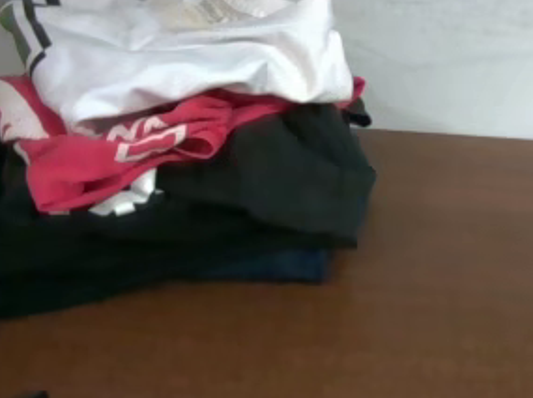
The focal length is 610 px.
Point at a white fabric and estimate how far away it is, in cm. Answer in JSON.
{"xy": [139, 53], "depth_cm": 37.6}
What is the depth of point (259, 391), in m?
0.322
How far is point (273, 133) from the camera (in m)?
0.384
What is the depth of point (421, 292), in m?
0.401
